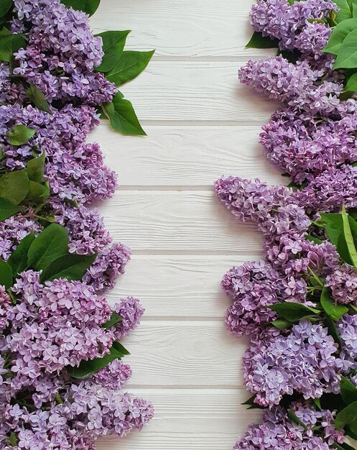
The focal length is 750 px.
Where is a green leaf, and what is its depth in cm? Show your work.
Position in the image: (97, 363)
Opposite edges: (70, 375), (125, 349)
Size in the image = √((125 − 70)² + (375 − 349)²) = 61 px
Physical size ≈ 8.5 cm
Depth = focal length × physical size / size in the image = 750 × 8.5 / 61 = 104.5 cm
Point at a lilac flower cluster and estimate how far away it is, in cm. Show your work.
Position in the image: (292, 430)
Opposite edges: (238, 441), (341, 432)
Size in the image = √((341 − 238)² + (441 − 432)²) = 103 px
Physical size ≈ 14.5 cm
Depth = focal length × physical size / size in the image = 750 × 14.5 / 103 = 105.6 cm
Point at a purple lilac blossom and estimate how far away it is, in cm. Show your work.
Position in the image: (293, 364)
Opposite edges: (244, 377), (335, 354)
Size in the image = √((335 − 244)² + (377 − 354)²) = 94 px
Physical size ≈ 12.9 cm
Depth = focal length × physical size / size in the image = 750 × 12.9 / 94 = 102.9 cm
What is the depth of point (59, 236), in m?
1.070
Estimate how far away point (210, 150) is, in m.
1.141
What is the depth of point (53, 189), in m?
1.081
